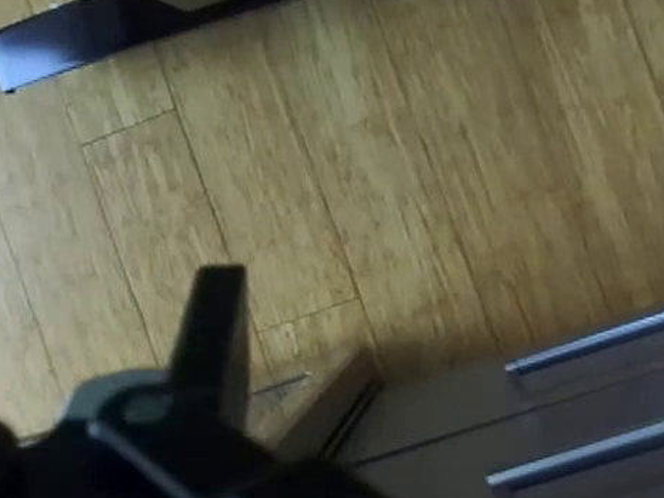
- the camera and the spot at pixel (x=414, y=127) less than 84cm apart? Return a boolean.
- false
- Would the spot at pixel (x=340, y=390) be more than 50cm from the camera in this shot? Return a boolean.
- true
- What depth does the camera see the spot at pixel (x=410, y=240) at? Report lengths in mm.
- Roughly 1316mm from the viewpoint.
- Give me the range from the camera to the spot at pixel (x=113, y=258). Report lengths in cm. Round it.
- 138cm or so.
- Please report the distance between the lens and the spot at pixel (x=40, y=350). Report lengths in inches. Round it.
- Depth: 56in.
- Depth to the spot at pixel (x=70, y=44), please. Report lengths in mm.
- Somewhere near 1282mm.
